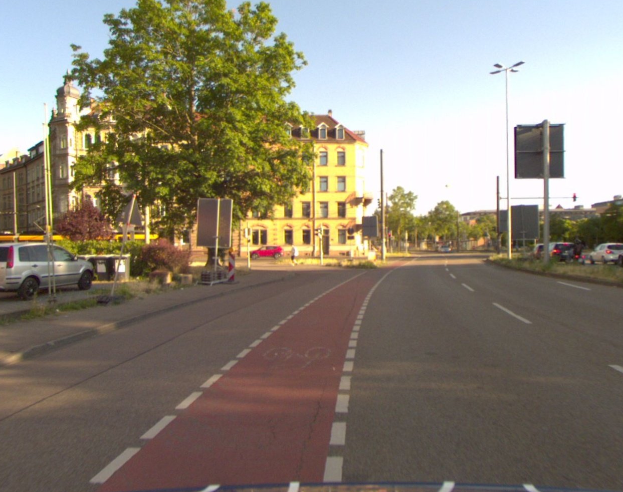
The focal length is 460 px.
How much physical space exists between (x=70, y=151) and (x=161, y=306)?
5138cm

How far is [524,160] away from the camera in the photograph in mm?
23568

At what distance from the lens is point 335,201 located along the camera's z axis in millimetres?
60521

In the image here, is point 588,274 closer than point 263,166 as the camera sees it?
Yes

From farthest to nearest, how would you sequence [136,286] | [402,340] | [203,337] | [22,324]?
[136,286] → [22,324] → [203,337] → [402,340]

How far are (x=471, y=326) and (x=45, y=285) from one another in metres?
11.0

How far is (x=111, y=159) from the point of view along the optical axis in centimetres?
2322

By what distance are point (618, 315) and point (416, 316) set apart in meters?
4.13

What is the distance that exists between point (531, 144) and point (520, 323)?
17334 millimetres

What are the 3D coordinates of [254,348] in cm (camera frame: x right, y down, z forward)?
(-98, 173, 761)

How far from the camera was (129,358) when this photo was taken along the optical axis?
23.6 feet

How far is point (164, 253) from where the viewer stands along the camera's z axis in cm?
1827

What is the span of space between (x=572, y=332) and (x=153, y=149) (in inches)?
910

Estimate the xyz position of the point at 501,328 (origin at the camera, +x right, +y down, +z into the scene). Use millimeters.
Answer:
(3536, 1555, 8683)

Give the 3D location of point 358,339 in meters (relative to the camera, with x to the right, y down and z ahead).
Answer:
(0.79, 1.64, 7.98)

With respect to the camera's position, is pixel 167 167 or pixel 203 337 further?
pixel 167 167

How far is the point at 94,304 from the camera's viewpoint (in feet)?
37.2

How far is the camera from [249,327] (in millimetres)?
9655

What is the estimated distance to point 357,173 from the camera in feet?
200

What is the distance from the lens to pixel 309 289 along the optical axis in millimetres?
17688

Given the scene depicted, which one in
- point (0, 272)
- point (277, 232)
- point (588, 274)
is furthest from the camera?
point (277, 232)

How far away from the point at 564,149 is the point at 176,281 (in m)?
19.8

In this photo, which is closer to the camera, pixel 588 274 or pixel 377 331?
pixel 377 331
